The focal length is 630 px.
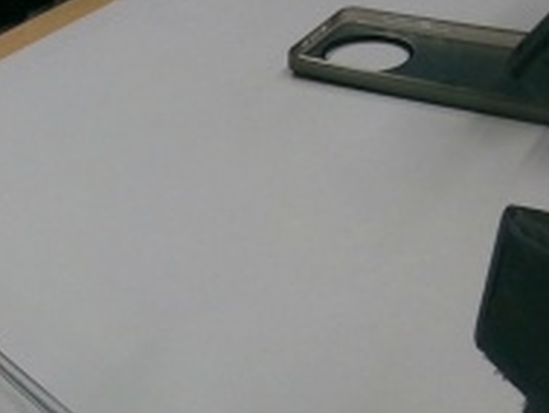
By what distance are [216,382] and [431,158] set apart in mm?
164

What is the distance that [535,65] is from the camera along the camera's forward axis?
0.315 m

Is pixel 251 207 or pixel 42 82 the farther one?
pixel 42 82

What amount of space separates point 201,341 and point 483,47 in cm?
27.3

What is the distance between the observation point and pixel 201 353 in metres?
0.224

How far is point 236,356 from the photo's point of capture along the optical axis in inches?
8.80

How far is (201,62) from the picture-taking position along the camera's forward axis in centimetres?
43.2

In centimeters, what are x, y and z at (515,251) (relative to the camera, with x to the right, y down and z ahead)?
(3.1, 0.6, 8.9)

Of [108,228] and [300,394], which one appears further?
[108,228]

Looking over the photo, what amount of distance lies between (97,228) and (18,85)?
19.1cm

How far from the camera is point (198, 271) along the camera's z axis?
0.261 meters

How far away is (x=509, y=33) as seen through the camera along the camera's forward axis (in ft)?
1.348

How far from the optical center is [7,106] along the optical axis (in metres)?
0.401

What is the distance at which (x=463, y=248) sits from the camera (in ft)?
0.873

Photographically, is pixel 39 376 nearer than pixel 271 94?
Yes

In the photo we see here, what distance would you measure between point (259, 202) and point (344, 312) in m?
0.079

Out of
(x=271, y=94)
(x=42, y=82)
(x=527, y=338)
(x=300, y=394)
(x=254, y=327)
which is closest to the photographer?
(x=527, y=338)

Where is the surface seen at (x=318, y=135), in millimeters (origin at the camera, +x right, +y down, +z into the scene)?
(21, -37, 346)

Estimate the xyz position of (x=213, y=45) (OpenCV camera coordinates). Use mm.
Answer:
(-45, -113, 454)

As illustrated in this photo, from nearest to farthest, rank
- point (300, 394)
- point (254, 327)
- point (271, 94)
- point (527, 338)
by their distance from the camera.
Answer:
point (527, 338), point (300, 394), point (254, 327), point (271, 94)

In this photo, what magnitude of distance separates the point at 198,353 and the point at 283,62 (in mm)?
247

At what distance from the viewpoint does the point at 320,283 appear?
253 mm

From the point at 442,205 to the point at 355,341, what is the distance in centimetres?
9.0
